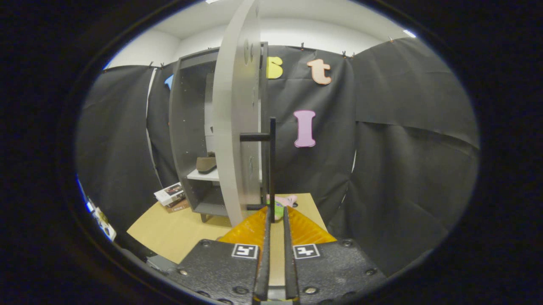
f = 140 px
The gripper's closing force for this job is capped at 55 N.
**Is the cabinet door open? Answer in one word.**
Yes

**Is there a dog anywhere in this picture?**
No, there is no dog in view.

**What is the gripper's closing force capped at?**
55 N

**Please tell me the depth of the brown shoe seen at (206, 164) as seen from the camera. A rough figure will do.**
56 centimetres.

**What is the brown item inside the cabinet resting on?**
A light-coloured shelf

